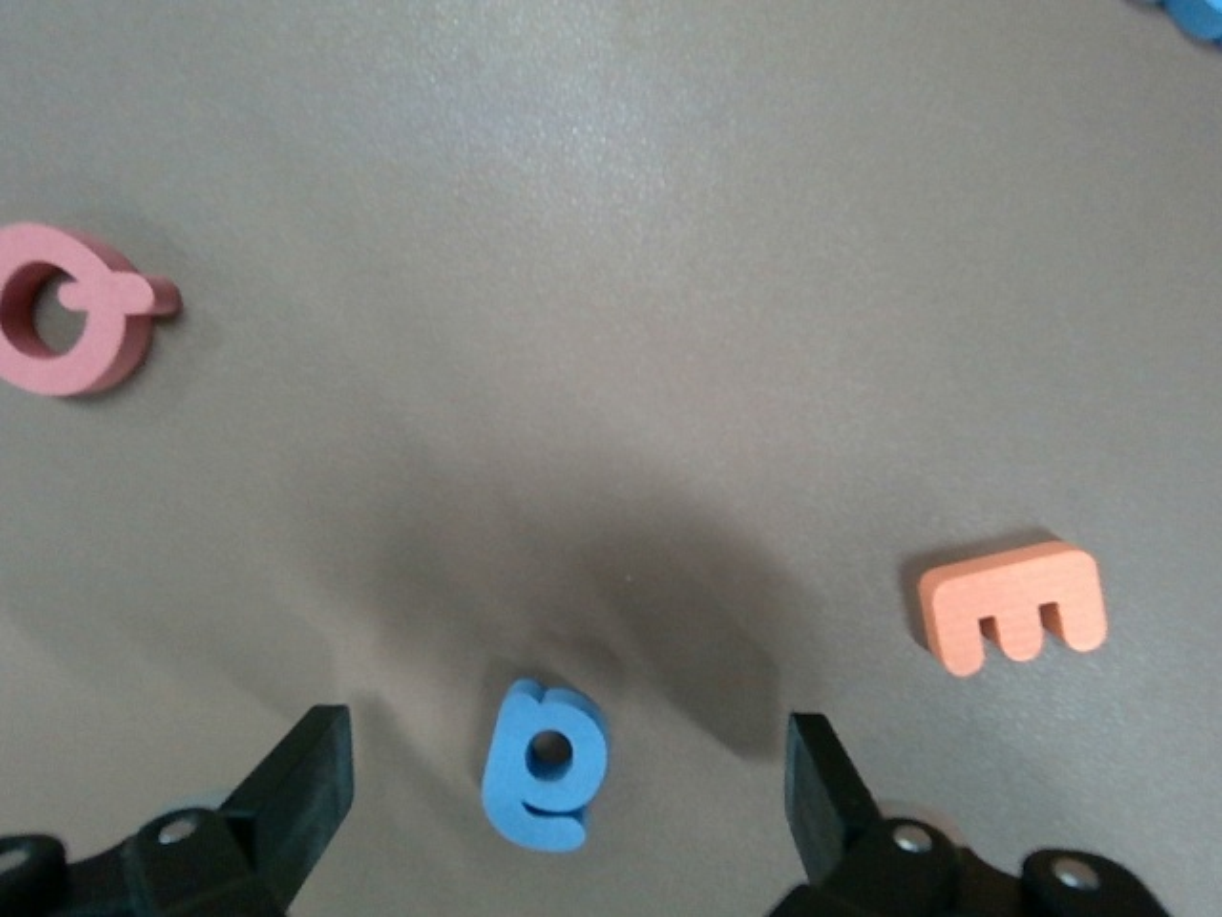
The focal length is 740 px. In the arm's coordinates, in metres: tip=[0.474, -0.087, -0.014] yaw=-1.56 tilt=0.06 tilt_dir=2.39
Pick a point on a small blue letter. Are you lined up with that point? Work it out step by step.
Small blue letter: at (537, 797)
Where the gripper would land: (570, 746)
Offset right in the image ≈ -0.006 m
Offset up in the image ≈ -0.004 m
Image right, in the arm's axes = (cos(yaw), sin(yaw)) = (cos(-1.56), sin(-1.56)) = (0.011, -1.000)
Image up, in the arm's axes = (-sin(yaw), cos(yaw)) = (1.000, 0.011)
Move = offset right × image right + offset up × image up = -0.006 × (0.011, -1.000) + (-0.004) × (1.000, 0.011) = (-0.004, 0.006) m
New position = tip + move = (0.474, -0.087) + (-0.004, 0.006) = (0.470, -0.081) m
Length of the move = √((-0.004)² + 0.006²) = 0.007 m
Lined up (within 0.02 m)? 0.007 < 0.02, so yes
